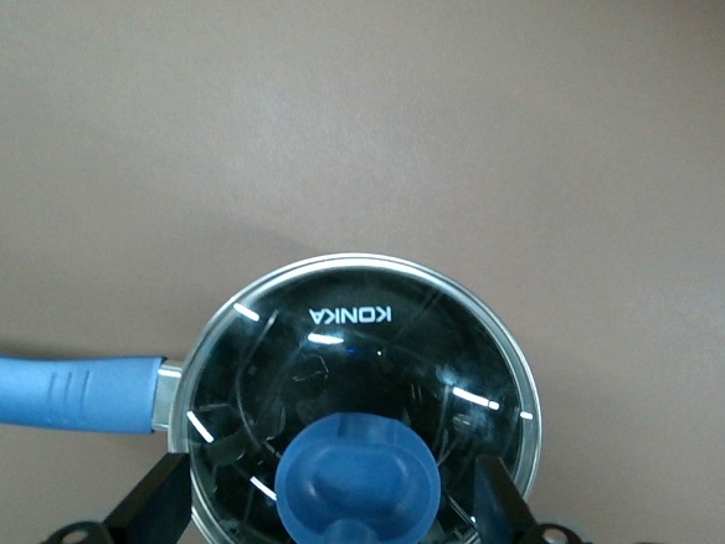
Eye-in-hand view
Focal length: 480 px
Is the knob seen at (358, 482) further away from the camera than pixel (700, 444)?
no
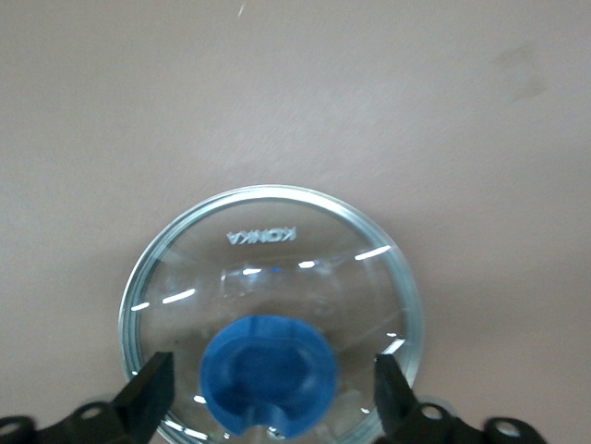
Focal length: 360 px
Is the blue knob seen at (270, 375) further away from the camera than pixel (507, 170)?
no
